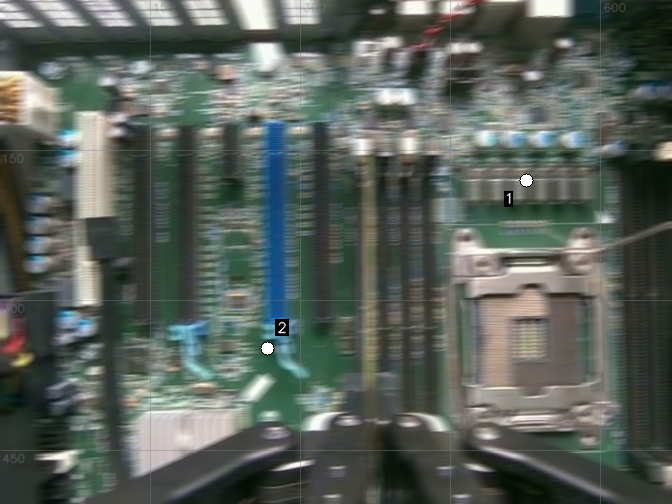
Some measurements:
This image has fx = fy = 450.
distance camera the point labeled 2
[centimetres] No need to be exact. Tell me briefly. It's roughly 21 cm from the lens.
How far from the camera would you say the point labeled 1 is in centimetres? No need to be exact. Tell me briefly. Maybe 21 cm.
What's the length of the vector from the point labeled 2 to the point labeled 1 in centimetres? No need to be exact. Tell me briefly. It comes to 15 cm.
